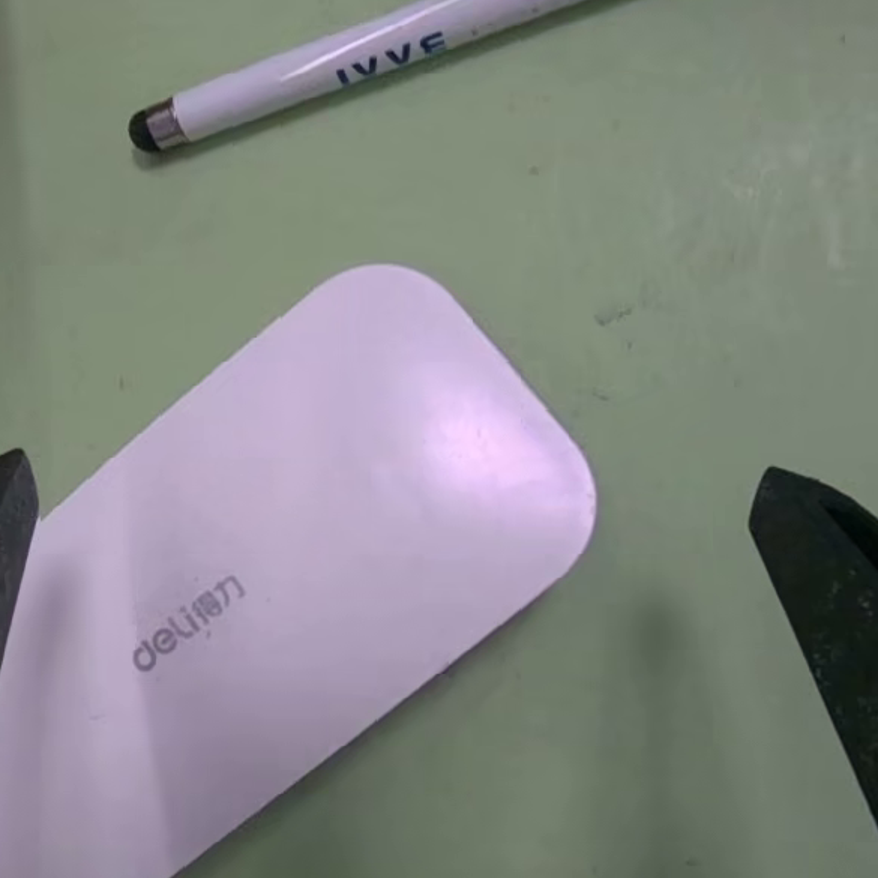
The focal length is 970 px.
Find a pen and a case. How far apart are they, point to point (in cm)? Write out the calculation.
Pen: at (359, 59), depth: about 17.4 cm
Case: at (297, 577), depth: about 15.2 cm
Difference in the image plane: about 9.3 cm
Depth difference = 17.4 - 15.2 = 2.2 cm
Straight-line distance = sqrt(difference in the image plane^2 + depth difference^2) = sqrt(9.3^2 + 2.2^2) = 9.6 cm
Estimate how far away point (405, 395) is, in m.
0.15
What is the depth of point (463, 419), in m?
0.15
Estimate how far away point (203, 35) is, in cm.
18.8
